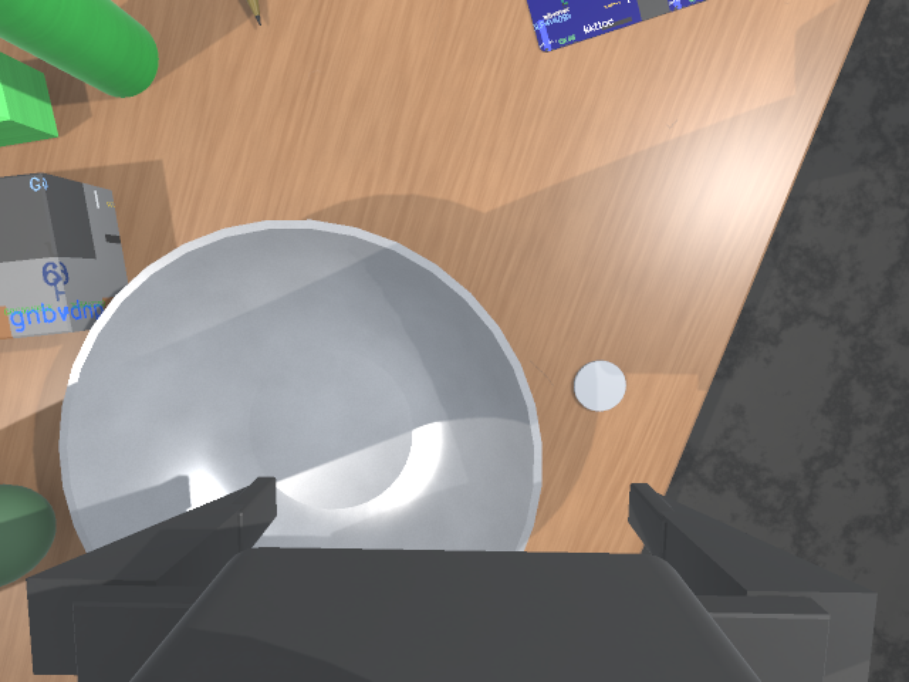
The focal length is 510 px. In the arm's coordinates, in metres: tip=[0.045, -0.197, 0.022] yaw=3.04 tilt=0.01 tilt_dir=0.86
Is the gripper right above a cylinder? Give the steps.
Cylinder: at (84, 41)
Spot straight below the gripper: (454, 432)
Gap right in the picture ≈ -0.134 m
Gap up in the picture ≈ 0.146 m
Picture right, in the arm's axes = (cos(yaw), sin(yaw)) = (cos(3.04), sin(3.04)) = (-0.995, 0.101)
Picture up, in the arm's axes = (-sin(yaw), cos(yaw)) = (-0.101, -0.995)
Move = gap right × picture right + gap up × picture up = -0.134 × (-0.995, 0.101) + 0.146 × (-0.101, -0.995) = (0.119, -0.159) m
Goal = tip + move = (0.045, -0.197) + (0.119, -0.159) = (0.164, -0.356) m
Length of the move = √(0.119² + (-0.159)²) = 0.199 m
Lined up (within 0.02 m)? 0.199 ≥ 0.02, so no
